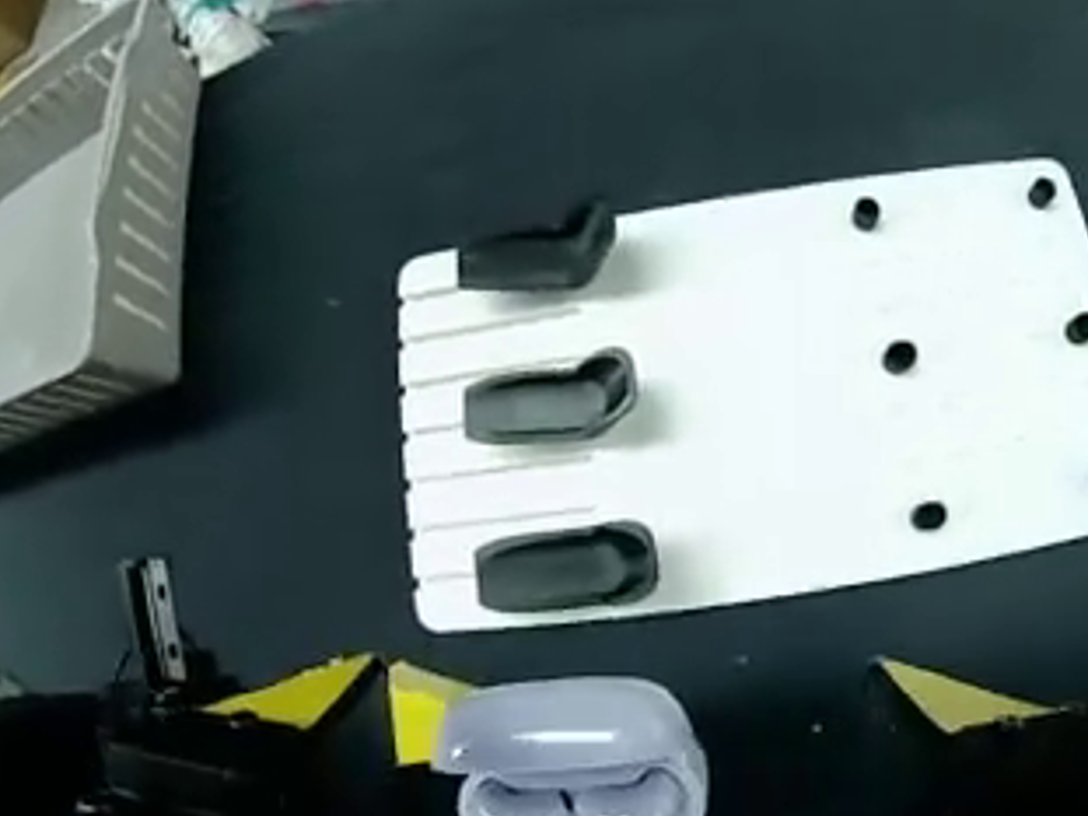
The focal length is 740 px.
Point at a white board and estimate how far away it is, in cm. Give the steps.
Position in the image: (778, 460)
Edges: (731, 201), (791, 592)
Apparent size = sqrt((791 - 731)^2 + (592 - 201)^2) = 396 px
Actual size: about 15.8 cm
Distance = focal length * actual size / apparent size = 740 * 15.8 / 396 = 29.5 cm
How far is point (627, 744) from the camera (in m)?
0.116
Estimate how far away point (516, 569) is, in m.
0.254
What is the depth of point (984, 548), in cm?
25.2
